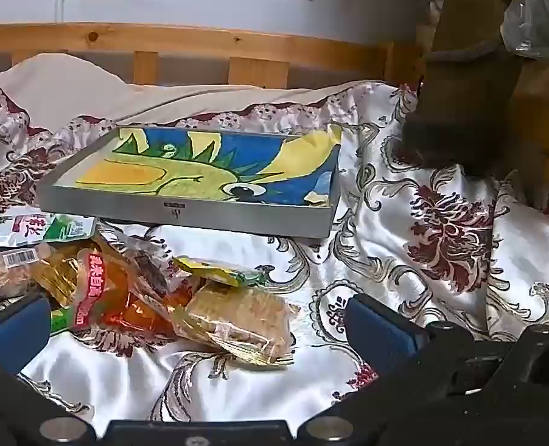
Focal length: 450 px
Determine whether the spot at (192, 44) or the spot at (139, 238) is closer to the camera.
Answer: spot at (139, 238)
How much further from the camera does the spot at (540, 176) appear to be than the spot at (125, 383)? (in centimeters)
Answer: 22.6
Is the spot at (406, 134) nearer to the camera than the spot at (242, 39), or the other way round?
Answer: spot at (406, 134)
What's the z-distance of the spot at (434, 306) from the camera? (in centimeters)
Answer: 36.9
